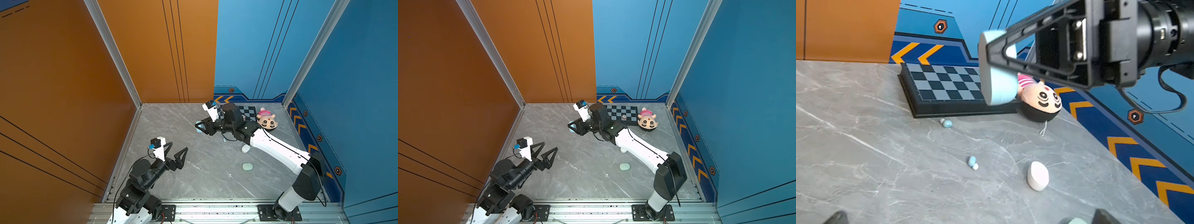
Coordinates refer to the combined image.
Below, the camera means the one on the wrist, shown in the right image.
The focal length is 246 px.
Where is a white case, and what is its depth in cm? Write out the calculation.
Pixel: (1037, 176)
Endpoints: (1038, 161), (1038, 190)
Apparent size = 190 - 161 = 29 px
Physical size ≈ 5.7 cm
Depth = focal length × physical size / apparent size = 246 × 5.7 / 29 = 48.4 cm
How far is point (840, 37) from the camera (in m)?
0.61
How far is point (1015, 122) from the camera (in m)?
0.68
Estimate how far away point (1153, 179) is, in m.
0.71
